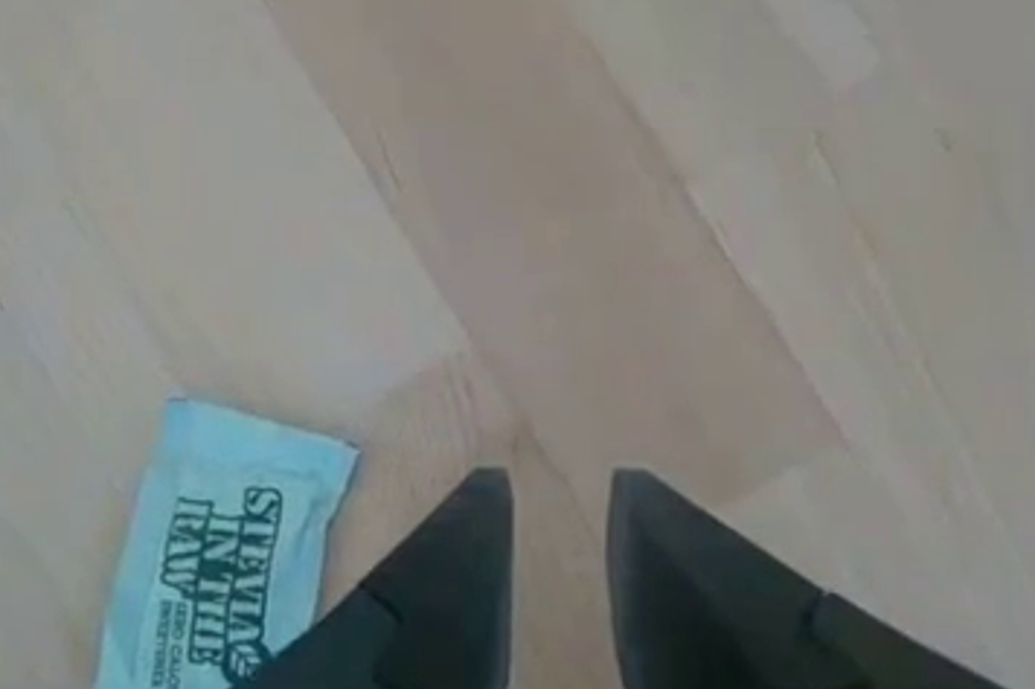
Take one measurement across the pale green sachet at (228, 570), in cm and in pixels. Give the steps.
Physical size ≈ 3.3 cm
Opposite edges: (128, 542), (316, 595)
Size in the image = √((316 − 128)² + (595 − 542)²) = 195 px
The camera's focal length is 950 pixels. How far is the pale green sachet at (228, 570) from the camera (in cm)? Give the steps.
Distance = focal length × physical size ÷ size in the image = 950 × 3.3 ÷ 195 = 16.1 cm
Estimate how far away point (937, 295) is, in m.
0.170
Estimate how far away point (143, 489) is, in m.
0.162
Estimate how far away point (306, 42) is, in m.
0.175
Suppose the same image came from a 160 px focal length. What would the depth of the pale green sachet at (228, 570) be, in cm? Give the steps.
Distance = focal length × physical size ÷ size in the image = 160 × 3.3 ÷ 195 = 2.7 cm
